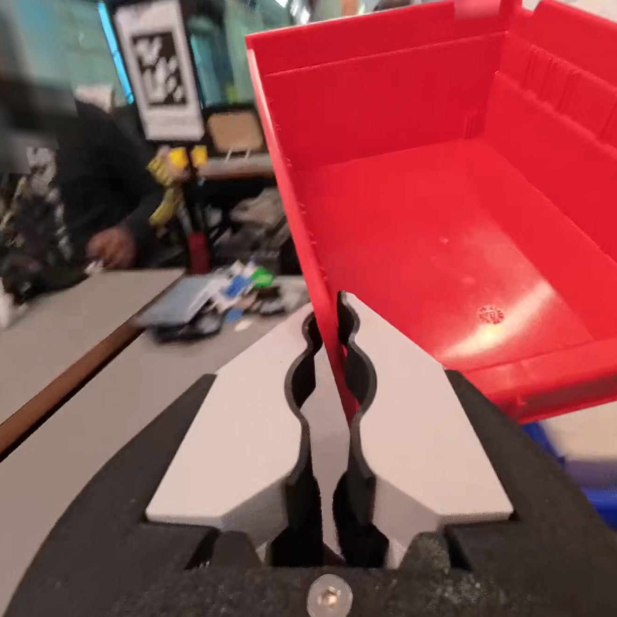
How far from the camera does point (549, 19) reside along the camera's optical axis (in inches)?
10.29

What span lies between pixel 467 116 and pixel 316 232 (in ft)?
0.595

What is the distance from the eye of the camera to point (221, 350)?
637 mm

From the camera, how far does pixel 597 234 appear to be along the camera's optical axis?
0.784ft

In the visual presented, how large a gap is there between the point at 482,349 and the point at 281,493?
0.568 feet

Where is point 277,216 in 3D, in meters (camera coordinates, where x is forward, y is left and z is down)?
(3.892, 0.283, -0.890)

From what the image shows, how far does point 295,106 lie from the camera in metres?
0.315

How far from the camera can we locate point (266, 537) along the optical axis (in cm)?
6.8

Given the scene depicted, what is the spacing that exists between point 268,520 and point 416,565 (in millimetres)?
27

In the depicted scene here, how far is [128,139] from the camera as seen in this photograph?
112.6 centimetres

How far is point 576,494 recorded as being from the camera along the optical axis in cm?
6.1

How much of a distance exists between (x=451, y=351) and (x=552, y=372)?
0.078 meters

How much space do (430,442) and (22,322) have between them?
918 mm

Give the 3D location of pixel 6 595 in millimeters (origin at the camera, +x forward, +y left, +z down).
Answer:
(317, 254, 246)

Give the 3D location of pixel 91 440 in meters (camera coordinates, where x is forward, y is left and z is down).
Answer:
(0.480, 0.269, 0.169)

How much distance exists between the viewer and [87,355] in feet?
2.093

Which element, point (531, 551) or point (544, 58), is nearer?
point (531, 551)

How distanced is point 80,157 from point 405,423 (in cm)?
124.9

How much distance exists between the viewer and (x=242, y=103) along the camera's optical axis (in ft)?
8.690
